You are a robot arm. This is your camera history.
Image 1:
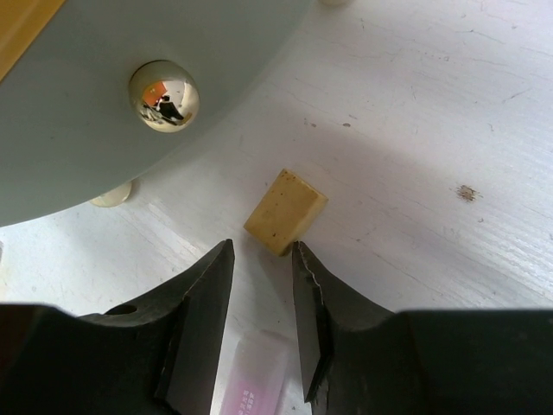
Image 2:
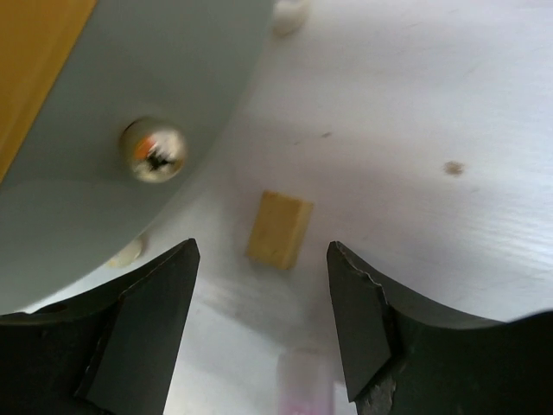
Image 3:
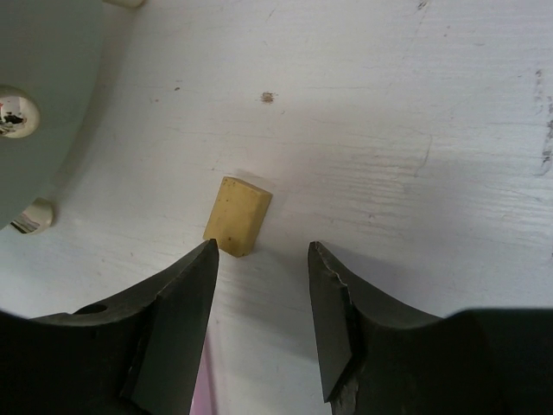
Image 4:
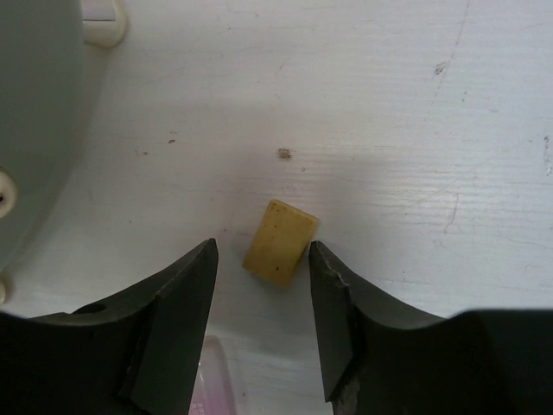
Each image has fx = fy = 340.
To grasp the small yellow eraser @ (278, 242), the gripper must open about 2 cm.
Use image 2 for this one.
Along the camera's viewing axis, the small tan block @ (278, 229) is 15 cm out.
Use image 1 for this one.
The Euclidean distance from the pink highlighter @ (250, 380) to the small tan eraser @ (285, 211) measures 8 cm.
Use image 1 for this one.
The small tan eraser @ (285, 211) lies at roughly 14 cm from the camera.
